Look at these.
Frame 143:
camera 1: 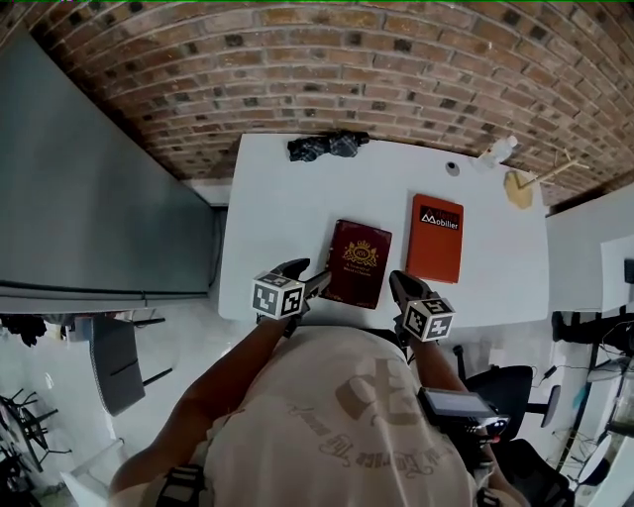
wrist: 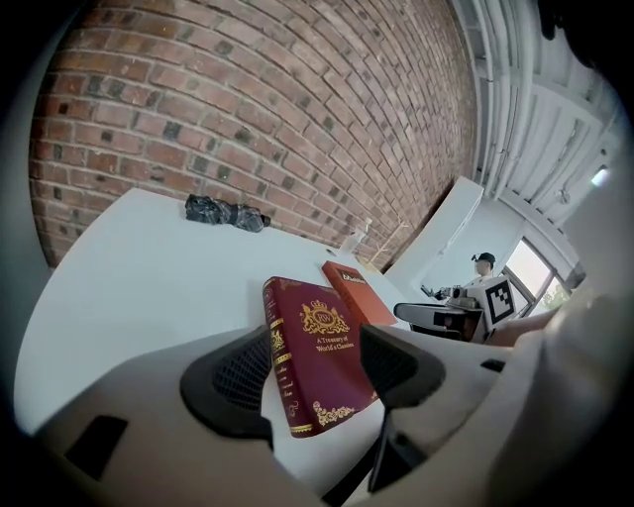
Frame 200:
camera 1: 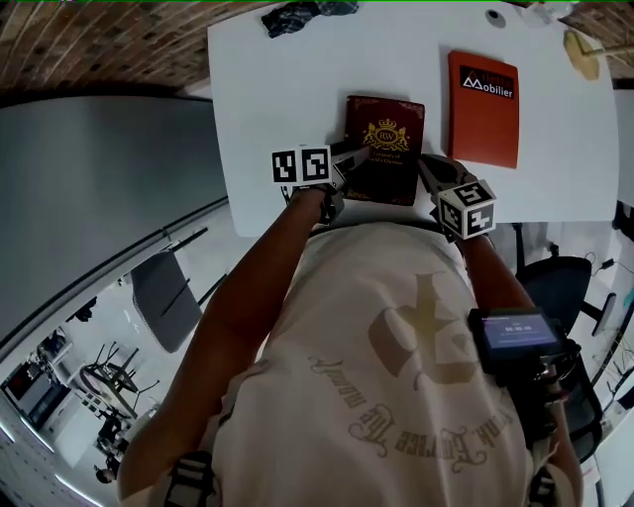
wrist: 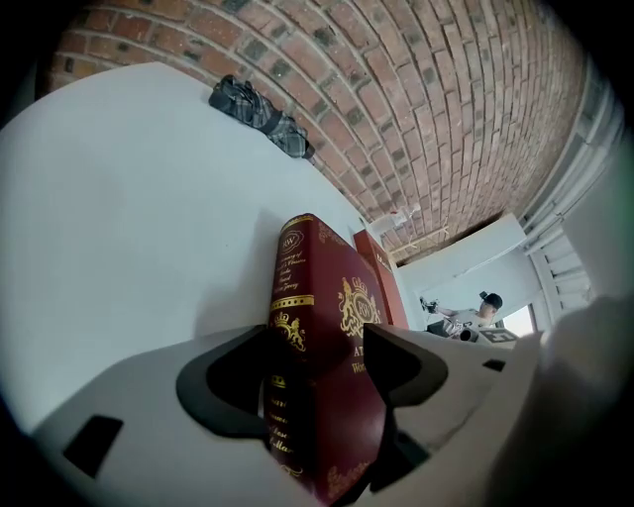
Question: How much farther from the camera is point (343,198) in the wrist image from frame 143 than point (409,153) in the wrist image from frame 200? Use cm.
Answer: 24.1 centimeters

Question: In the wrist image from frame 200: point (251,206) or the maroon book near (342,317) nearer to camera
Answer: the maroon book near (342,317)

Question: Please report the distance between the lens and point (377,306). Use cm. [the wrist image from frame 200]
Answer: 17.7 centimeters

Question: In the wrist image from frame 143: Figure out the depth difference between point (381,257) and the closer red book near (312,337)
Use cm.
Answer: 109.0 centimeters

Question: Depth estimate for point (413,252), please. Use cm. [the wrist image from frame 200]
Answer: 121.7 centimeters

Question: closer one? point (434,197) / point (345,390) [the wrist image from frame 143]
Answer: point (345,390)

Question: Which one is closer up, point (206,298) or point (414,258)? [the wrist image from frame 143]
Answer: point (206,298)

